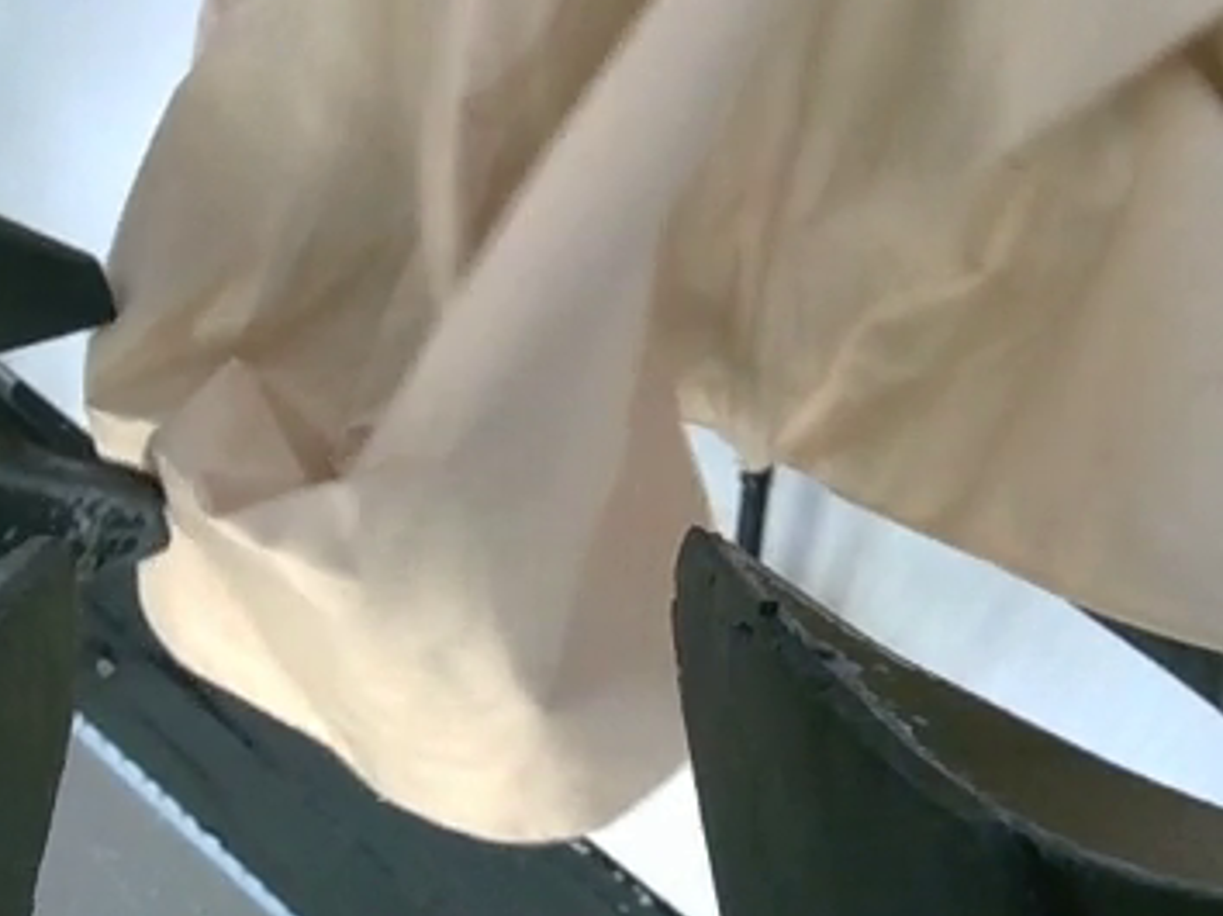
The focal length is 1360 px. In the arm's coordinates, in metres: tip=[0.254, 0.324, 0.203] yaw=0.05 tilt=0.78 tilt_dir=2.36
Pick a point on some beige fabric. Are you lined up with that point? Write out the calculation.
Beige fabric: pixel (879, 36)
Where the gripper would land, going straight down: (508, 485)
Offset right in the picture ≈ 0.028 m
Offset up in the picture ≈ 0.055 m
Picture right, in the arm's axes = (cos(yaw), sin(yaw)) = (cos(0.05), sin(0.05)) = (0.999, 0.050)
Picture up, in the arm's axes = (-sin(yaw), cos(yaw)) = (-0.050, 0.999)
Move = offset right · picture right + offset up · picture up = 0.028 · (0.999, 0.050) + 0.055 · (-0.050, 0.999) = (0.025, 0.056) m
Target = tip + move = (0.254, 0.324) + (0.025, 0.056) = (0.279, 0.380) m
Length of the move = √(0.025² + 0.056²) = 0.061 m
Lined up (within 0.02 m)? 0.061 ≥ 0.02, so no
